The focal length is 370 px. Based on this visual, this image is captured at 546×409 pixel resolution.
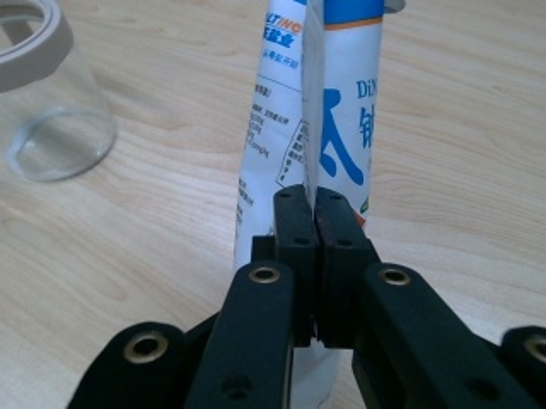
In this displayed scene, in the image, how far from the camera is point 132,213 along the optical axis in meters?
0.243

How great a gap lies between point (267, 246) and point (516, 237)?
20.8 cm

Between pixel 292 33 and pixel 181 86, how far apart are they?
0.735 ft

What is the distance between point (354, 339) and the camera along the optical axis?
0.081m

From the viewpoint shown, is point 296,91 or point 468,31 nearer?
point 296,91

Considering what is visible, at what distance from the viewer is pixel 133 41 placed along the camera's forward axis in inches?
13.77

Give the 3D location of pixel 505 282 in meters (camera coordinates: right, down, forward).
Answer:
(0.136, 0.045, 0.214)

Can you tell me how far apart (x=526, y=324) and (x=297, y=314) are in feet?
0.602

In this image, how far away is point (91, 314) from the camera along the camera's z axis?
0.676 ft

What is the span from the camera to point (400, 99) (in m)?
0.303

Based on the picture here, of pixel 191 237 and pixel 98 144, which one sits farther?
pixel 98 144

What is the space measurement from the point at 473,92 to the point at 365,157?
0.244 metres

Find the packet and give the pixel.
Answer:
[325, 109]

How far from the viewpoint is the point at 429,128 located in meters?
0.285

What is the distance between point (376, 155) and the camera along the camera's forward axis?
0.270 meters

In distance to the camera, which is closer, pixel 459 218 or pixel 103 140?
pixel 459 218

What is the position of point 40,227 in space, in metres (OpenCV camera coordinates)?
(-0.149, 0.015, 0.238)

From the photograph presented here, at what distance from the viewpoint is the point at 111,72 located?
12.82 inches
